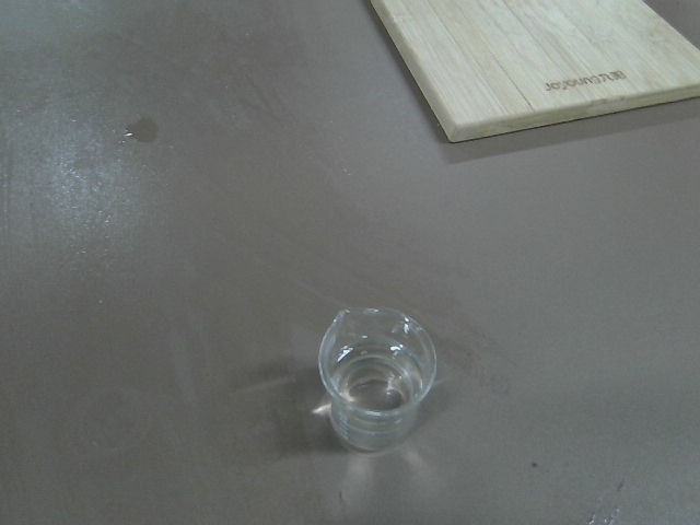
Distance from camera to the spot at (679, 301): does it exceed 60 centimetres?
=> no
Distance from camera to the spot at (438, 303): does it exceed 40 centimetres?
=> no
Distance from camera to the spot at (218, 254): does it exceed 15 centimetres?
=> yes
Distance from camera to the spot at (644, 324): does it exceed 10 centimetres?
=> yes
Distance from camera to the spot at (570, 83): does it exceed 60 centimetres?
=> no
Distance from camera to the spot at (653, 334): does it exceed 20 centimetres?
=> yes
Can you measure the spot at (438, 303) to the spot at (679, 301)?
=> 14.7 centimetres
